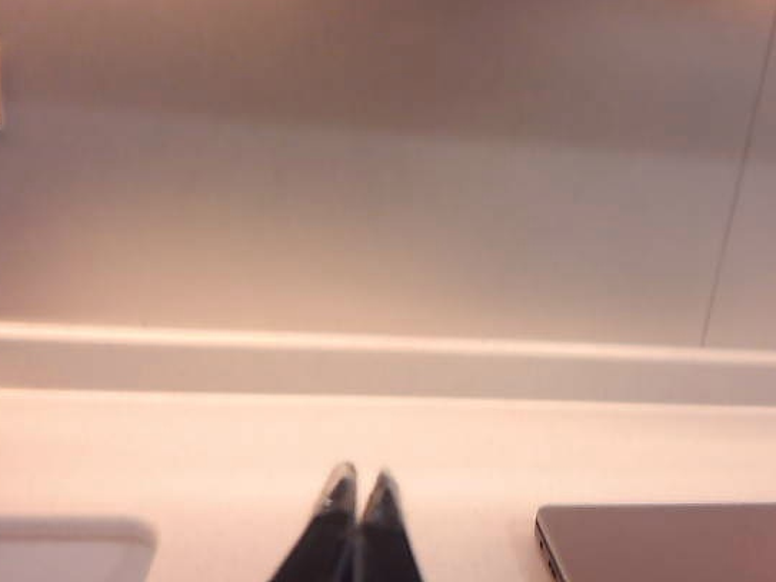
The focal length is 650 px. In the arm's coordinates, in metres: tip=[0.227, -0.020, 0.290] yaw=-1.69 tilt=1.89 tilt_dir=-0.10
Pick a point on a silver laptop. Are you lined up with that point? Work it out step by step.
Silver laptop: pixel (706, 542)
Spot straight below the gripper: below the picture
Gap right in the picture ≈ 0.194 m
Gap up in the picture ≈ 0.266 m
Picture right, in the arm's axes = (cos(yaw), sin(yaw)) = (cos(-1.69), sin(-1.69)) = (-0.119, -0.993)
Picture up, in the arm's axes = (-sin(yaw), cos(yaw)) = (0.993, -0.119)
Move = gap right × picture right + gap up × picture up = 0.194 × (-0.119, -0.993) + 0.266 × (0.993, -0.119) = (0.241, -0.224) m
Goal = tip + move = (0.227, -0.020) + (0.241, -0.224) = (0.468, -0.244) m
Distance to move = √(0.241² + (-0.224)²) = 0.329 m
Lined up (within 0.02 m)? 0.329 ≥ 0.02, so no
